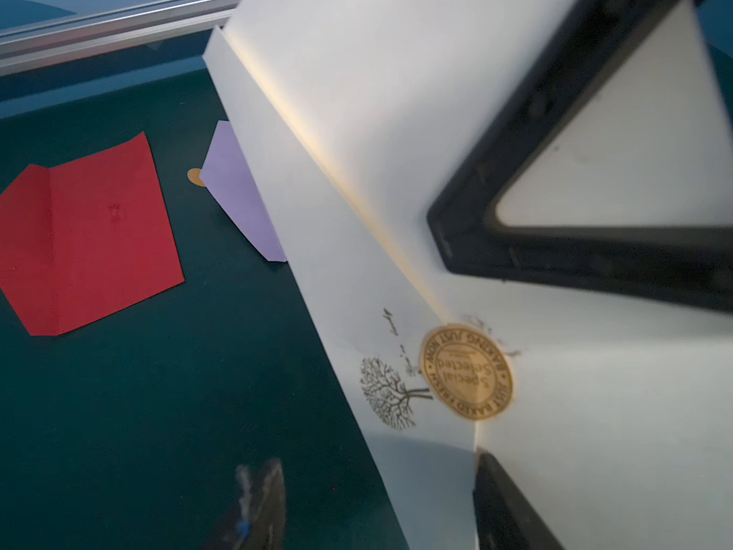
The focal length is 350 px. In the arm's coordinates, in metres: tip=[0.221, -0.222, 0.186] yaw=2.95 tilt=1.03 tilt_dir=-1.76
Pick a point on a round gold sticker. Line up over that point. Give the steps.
Round gold sticker: at (466, 371)
Spot straight below the gripper: (379, 471)
Offset right in the image ≈ 0.021 m
Offset up in the image ≈ 0.016 m
Image right, in the arm's axes = (cos(yaw), sin(yaw)) = (cos(2.95), sin(2.95)) = (-0.982, 0.190)
Image up, in the arm's axes = (-sin(yaw), cos(yaw)) = (-0.190, -0.982)
Move = offset right · image right + offset up · image up = 0.021 · (-0.982, 0.190) + 0.016 · (-0.190, -0.982) = (-0.024, -0.012) m
Goal = tip + move = (0.221, -0.222) + (-0.024, -0.012) = (0.197, -0.234) m
Length of the move = √((-0.024)² + (-0.012)²) = 0.027 m
Lined up to begin with (within 0.02 m)? 0.027 ≥ 0.02, so no
